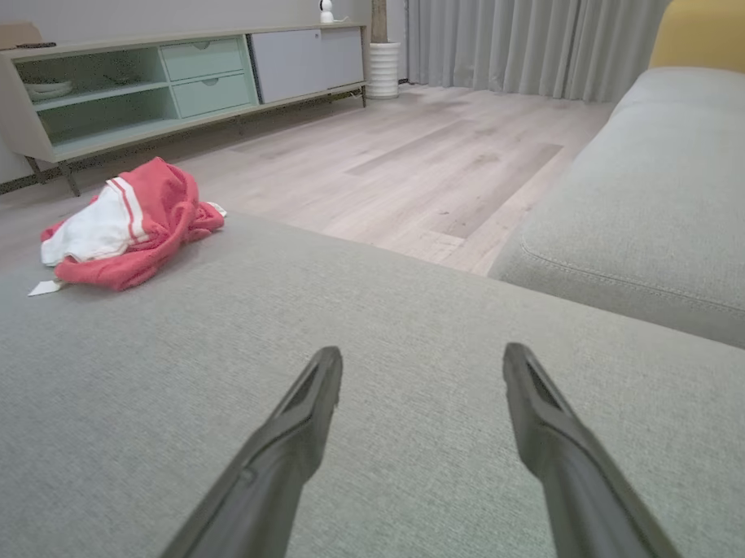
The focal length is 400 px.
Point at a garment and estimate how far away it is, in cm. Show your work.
Location: (110, 246)
Endpoints: (59, 279), (195, 182)
Apparent size = sqrt((195 - 59)^2 + (279 - 182)^2) = 167 px
Physical size: about 15.2 cm
Distance = focal length * physical size / apparent size = 400 * 15.2 / 167 = 36.4 cm
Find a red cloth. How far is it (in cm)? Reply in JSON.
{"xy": [178, 218], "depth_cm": 38.9}
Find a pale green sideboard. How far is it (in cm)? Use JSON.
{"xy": [164, 84], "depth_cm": 168.3}
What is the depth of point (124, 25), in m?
1.720
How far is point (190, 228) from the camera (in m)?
0.418
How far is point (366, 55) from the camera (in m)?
2.671
